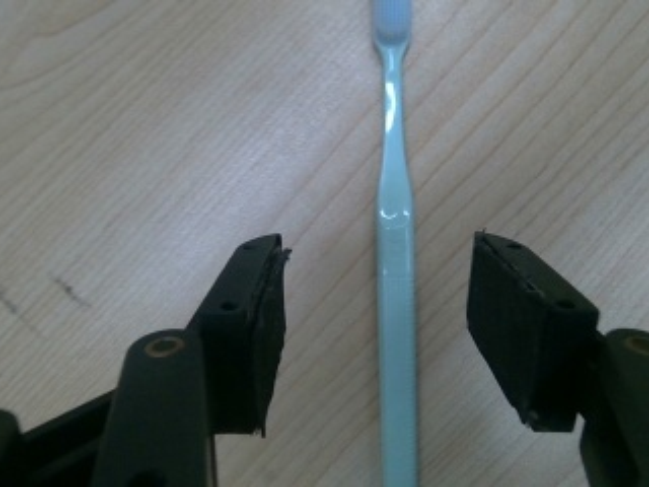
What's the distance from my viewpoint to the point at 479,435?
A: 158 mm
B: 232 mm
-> A
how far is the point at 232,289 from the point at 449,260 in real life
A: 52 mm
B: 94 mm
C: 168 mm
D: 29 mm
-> B
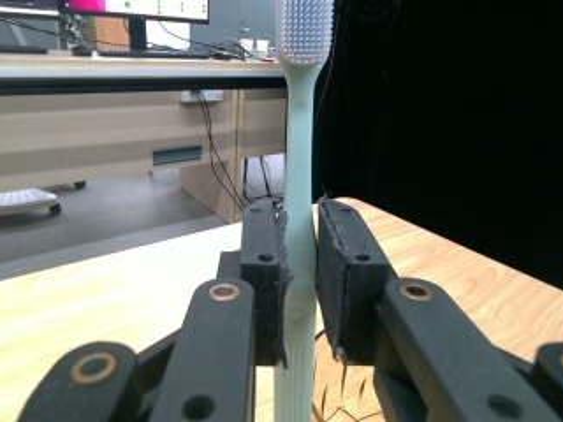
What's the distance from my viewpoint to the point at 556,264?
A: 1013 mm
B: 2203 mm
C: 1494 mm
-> A
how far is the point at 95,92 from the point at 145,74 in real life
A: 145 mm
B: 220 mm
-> A
